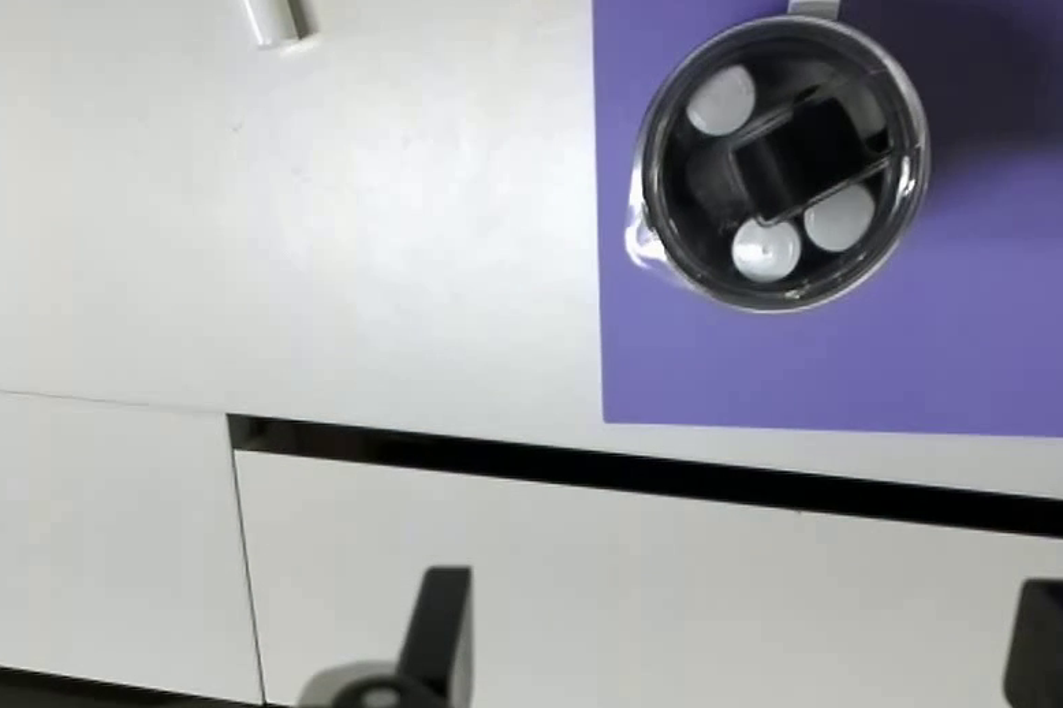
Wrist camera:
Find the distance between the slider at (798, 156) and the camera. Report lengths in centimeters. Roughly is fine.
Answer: about 30 cm
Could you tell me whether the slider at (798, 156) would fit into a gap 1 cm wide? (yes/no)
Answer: no
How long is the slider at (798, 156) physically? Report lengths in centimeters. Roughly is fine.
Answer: about 4 cm
